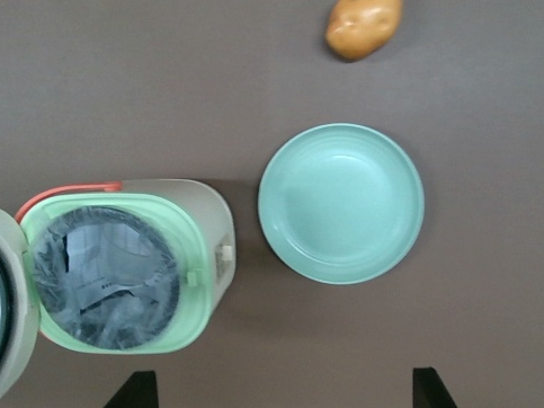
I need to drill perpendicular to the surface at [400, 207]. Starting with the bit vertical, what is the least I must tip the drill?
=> 23 deg.
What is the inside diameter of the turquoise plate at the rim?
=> 19 centimetres.
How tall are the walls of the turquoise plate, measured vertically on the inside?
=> 2 centimetres.
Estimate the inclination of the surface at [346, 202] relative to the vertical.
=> 89 deg.
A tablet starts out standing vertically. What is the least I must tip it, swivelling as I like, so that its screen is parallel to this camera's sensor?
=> 76 deg.
